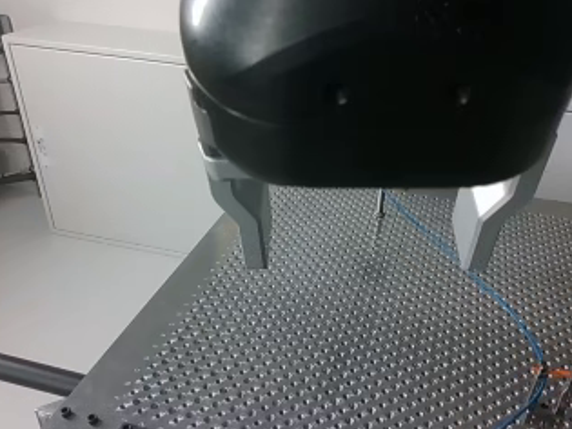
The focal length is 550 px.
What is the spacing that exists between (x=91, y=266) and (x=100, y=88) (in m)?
0.613

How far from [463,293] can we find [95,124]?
1.416 m

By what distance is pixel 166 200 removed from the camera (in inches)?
73.87

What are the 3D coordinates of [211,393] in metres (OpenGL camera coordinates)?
(-0.080, -0.194, -0.599)

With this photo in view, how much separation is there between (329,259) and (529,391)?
0.331m

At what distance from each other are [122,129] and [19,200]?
0.818 m

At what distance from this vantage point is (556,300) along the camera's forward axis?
0.740 metres

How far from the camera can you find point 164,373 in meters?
0.623

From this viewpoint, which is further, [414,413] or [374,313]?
[374,313]

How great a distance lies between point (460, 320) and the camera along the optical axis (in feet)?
2.309

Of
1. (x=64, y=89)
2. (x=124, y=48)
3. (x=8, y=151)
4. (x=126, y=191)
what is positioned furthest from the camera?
(x=8, y=151)

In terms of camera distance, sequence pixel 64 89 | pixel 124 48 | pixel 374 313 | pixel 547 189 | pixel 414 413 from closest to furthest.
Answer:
1. pixel 414 413
2. pixel 374 313
3. pixel 547 189
4. pixel 124 48
5. pixel 64 89

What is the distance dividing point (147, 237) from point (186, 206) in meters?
0.226

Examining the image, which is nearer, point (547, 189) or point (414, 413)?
point (414, 413)

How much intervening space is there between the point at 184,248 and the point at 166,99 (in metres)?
0.538

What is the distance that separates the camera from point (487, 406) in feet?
1.914

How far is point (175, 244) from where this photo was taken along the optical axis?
6.447 feet

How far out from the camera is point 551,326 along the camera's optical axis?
0.695 m

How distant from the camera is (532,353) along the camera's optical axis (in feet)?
2.135

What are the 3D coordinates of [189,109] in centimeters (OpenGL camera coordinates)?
(-28.4, 30.9, -167.3)

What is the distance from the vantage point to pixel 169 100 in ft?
5.513

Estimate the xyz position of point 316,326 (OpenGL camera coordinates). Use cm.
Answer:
(3.9, -14.2, -69.3)

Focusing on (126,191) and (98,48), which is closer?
(98,48)
